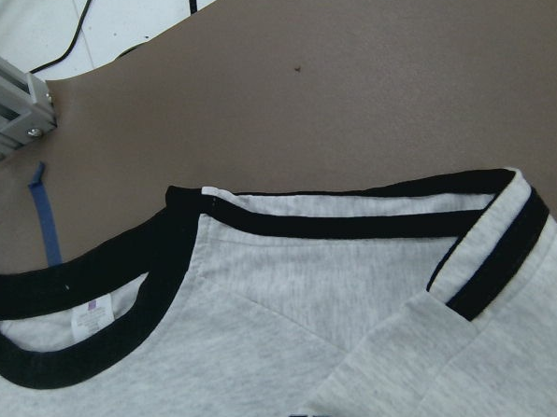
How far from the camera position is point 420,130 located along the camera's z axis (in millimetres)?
228

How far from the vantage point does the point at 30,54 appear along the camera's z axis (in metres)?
0.481

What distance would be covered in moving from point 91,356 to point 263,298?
105mm

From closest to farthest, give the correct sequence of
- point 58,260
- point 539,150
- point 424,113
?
point 539,150 → point 424,113 → point 58,260

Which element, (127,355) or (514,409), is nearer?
(514,409)

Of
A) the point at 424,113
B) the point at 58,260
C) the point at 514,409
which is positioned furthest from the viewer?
the point at 58,260

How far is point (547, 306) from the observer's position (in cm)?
17.7

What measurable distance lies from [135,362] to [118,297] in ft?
0.125

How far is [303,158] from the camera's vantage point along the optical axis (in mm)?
241

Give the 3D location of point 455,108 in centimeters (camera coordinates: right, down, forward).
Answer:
(9.2, -5.2, 22.6)

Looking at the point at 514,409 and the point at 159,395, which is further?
the point at 159,395

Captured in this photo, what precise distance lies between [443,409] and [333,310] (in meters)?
0.062

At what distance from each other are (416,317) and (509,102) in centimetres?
12.0

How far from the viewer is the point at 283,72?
26.0 centimetres

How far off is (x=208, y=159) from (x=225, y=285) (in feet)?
0.252

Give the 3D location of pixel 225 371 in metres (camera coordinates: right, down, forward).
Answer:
(-0.027, 0.083, 0.218)

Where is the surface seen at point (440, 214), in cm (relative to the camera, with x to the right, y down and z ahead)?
(7.8, 0.3, 20.8)

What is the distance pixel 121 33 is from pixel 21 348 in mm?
330

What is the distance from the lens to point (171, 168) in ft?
0.862

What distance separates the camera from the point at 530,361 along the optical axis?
0.175 meters

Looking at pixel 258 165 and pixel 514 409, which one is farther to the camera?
pixel 258 165

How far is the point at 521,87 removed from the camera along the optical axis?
8.63 inches

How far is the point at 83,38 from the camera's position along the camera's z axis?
46.3 centimetres
